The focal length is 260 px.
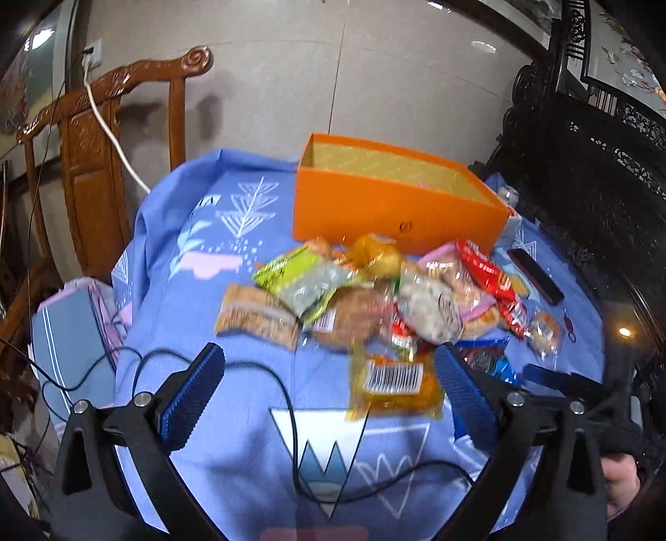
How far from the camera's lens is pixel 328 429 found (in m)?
0.195

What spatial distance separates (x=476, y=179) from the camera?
421 mm

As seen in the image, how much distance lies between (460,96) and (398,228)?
1.606 ft

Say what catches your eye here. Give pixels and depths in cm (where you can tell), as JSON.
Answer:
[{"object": "yellow packet", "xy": [396, 385], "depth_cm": 18.5}, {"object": "black cable", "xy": [287, 400]}, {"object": "blue-clothed tabletop", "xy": [233, 416], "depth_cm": 19.0}, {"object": "open orange box", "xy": [391, 200], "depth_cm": 32.3}]

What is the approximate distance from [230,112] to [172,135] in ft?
0.589

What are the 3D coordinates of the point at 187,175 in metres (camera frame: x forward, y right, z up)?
(0.412, -0.274, 0.190)

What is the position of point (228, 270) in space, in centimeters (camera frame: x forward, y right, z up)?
(31.8, -13.2, 0.4)

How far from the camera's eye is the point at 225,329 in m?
0.239

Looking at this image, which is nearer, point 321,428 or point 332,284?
point 321,428

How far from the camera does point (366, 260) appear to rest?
0.996 feet

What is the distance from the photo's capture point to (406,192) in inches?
12.34

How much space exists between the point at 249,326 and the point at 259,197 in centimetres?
30.9

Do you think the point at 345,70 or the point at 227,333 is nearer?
the point at 227,333

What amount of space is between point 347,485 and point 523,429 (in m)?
0.177

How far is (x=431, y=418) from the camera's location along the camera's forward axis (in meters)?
0.208

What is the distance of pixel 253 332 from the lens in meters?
0.239

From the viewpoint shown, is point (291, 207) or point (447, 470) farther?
point (291, 207)

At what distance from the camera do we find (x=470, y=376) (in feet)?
0.258
